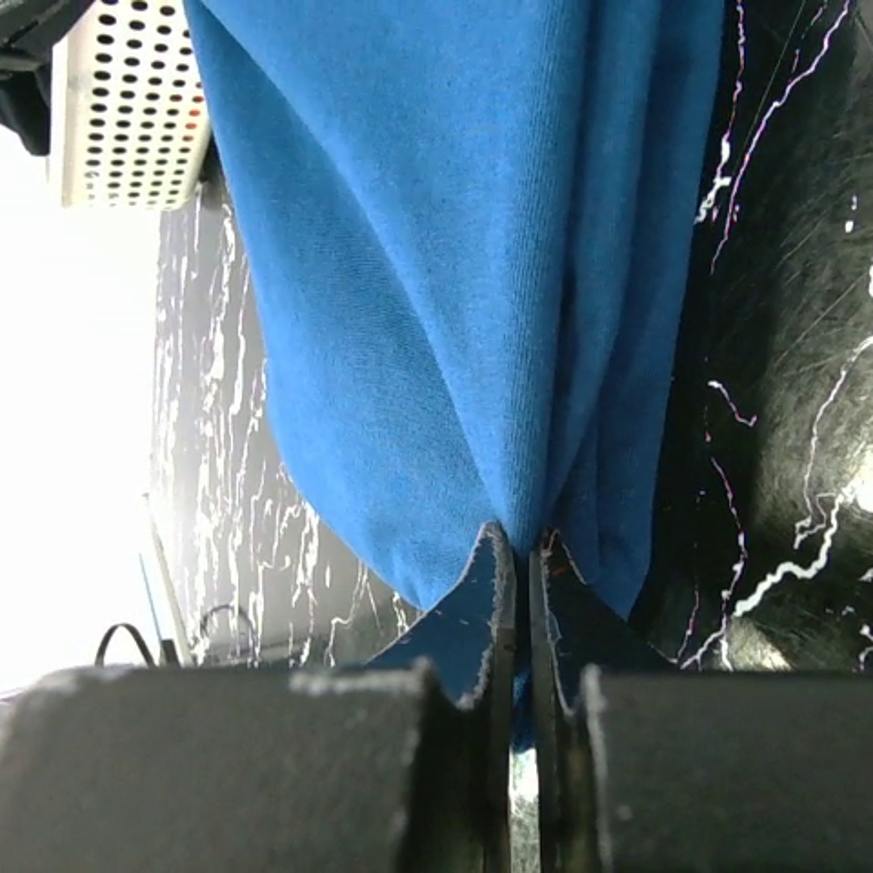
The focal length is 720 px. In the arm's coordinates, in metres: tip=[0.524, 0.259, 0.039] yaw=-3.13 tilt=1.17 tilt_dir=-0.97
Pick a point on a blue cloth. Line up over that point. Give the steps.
Blue cloth: at (462, 177)
Spot straight below the gripper: (616, 527)
Offset right in the image ≈ 0.006 m, ignoring height (the point only appears left of the landing spot because of the viewpoint)
Offset up in the image ≈ 0.070 m
Image right, in the arm's axes = (cos(yaw), sin(yaw)) = (cos(-3.13), sin(-3.13)) = (-1.000, -0.012)
Image up, in the arm's axes = (-sin(yaw), cos(yaw)) = (0.012, -1.000)
Move = offset right · image right + offset up · image up = 0.006 · (-1.000, -0.012) + 0.070 · (0.012, -1.000) = (-0.005, -0.070) m
Target = tip + move = (0.524, 0.259) + (-0.005, -0.070) = (0.519, 0.189) m
Distance to move = √((-0.005)² + (-0.070)²) = 0.070 m
Lined up already (within 0.02 m)? 0.070 ≥ 0.02, so no
